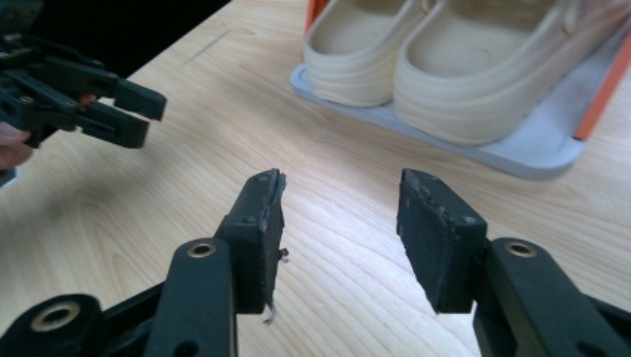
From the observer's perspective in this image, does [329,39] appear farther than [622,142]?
Yes

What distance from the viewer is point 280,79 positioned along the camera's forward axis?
0.343m

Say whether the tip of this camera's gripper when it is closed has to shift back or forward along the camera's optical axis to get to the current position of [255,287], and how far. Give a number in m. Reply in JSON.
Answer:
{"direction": "back", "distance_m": 0.038}

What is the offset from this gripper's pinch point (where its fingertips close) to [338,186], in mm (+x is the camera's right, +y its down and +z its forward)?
(9, 0, 128)

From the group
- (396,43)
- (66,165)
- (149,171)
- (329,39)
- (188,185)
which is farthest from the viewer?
(66,165)

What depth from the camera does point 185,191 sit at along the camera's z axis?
28.3 centimetres

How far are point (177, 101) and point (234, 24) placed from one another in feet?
0.519

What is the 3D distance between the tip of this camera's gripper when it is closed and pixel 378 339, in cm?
10.4

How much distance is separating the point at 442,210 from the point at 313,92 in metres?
0.237

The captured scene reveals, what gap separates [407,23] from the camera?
0.231 metres

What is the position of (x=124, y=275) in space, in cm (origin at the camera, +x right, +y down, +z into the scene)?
(-14.6, 7.5, 24.7)

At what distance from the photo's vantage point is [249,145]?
0.295 metres

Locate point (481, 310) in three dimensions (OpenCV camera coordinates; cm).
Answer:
(3.6, 2.9, 7.0)

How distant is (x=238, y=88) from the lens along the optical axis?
0.355 meters

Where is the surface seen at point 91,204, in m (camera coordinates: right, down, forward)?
(-0.215, 0.025, 0.309)

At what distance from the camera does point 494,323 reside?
66mm

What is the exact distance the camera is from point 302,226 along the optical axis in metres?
0.229

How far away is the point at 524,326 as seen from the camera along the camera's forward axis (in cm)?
5.2

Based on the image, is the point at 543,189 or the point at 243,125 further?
the point at 243,125

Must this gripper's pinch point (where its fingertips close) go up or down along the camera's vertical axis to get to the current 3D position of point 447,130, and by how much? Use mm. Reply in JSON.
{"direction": "up", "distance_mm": 36}

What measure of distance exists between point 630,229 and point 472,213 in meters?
0.163

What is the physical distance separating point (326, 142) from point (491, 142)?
0.399 ft

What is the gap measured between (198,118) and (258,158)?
0.353 ft

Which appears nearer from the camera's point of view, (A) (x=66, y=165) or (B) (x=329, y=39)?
(B) (x=329, y=39)

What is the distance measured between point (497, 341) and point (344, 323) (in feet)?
0.433

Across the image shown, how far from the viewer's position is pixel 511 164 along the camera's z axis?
201mm

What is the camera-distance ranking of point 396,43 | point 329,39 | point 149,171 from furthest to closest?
point 149,171 → point 329,39 → point 396,43
